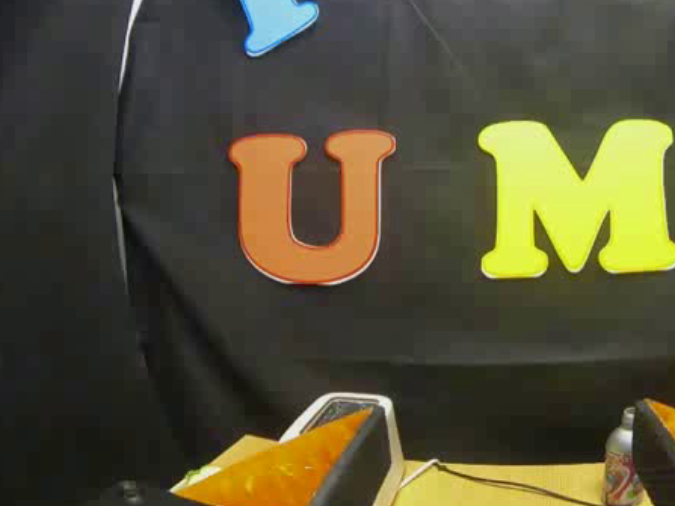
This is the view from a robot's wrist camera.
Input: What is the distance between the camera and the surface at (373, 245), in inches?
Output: 31.1 inches
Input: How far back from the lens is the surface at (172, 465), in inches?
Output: 35.3 inches
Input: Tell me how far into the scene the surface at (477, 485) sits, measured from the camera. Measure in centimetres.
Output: 62.7 centimetres
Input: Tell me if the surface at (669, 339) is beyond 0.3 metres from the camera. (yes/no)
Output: Yes
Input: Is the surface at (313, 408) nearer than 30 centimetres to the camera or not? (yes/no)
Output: No
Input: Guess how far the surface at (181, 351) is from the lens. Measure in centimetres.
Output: 92.4 centimetres
